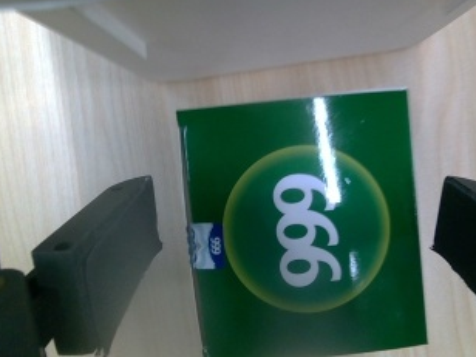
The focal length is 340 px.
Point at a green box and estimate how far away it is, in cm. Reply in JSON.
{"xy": [305, 244], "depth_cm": 10.7}
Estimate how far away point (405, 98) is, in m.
0.11
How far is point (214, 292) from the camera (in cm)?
10.9
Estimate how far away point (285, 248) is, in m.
0.11
